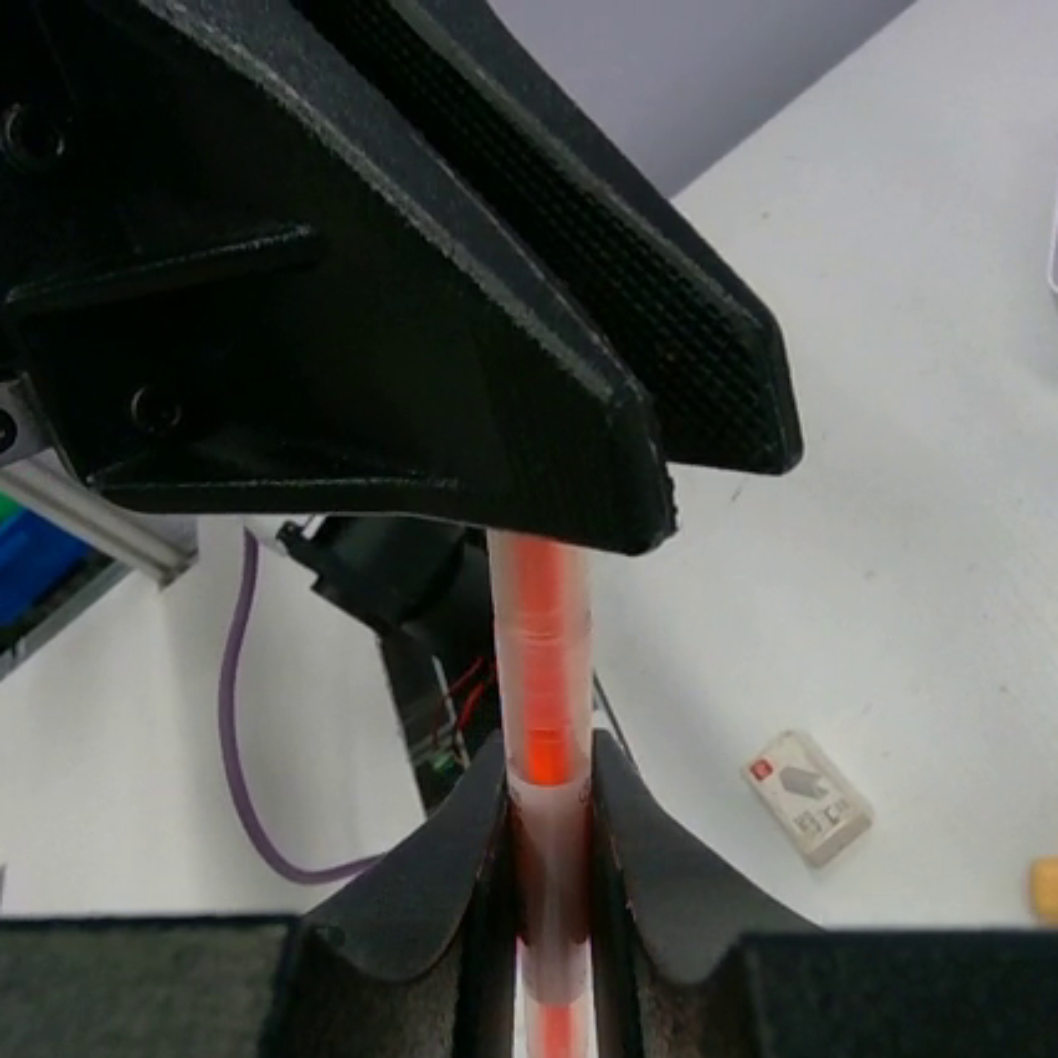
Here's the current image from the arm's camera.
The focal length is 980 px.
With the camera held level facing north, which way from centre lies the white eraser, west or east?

east

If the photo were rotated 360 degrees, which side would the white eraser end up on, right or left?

right

